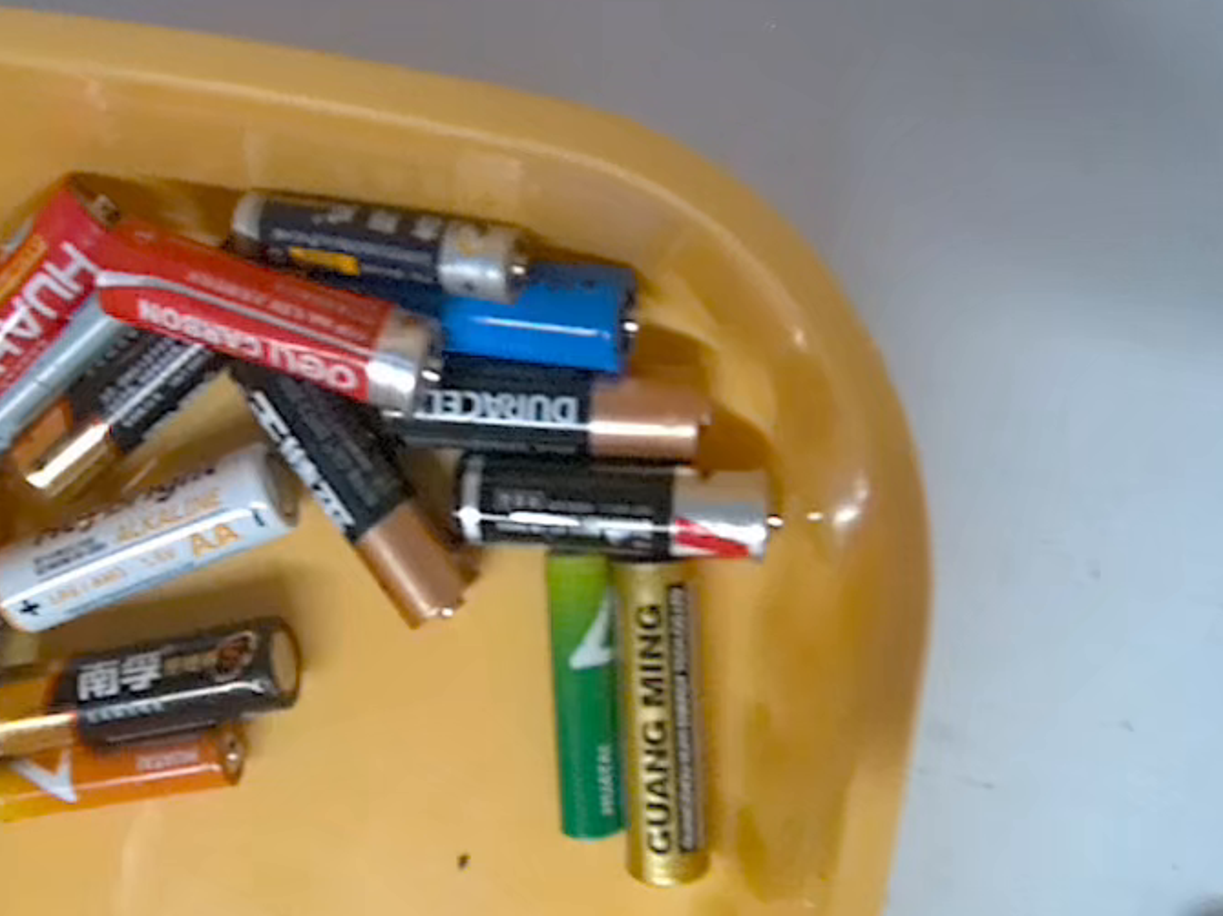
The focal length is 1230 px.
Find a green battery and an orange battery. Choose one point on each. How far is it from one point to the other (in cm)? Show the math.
Green battery: at (574, 575), depth ≈ 19.1 cm
Orange battery: at (62, 780), depth ≈ 20.3 cm
Offset across the image ≈ 9.0 cm
Depth offset = 20.3 - 19.1 = 1.2 cm
Total distance = sqrt(offset across the image^2 + depth offset^2) = sqrt(9.0^2 + 1.2^2) = 9.1 cm
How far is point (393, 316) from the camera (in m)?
0.17
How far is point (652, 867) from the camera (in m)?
0.19
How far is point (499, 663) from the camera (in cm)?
20.1
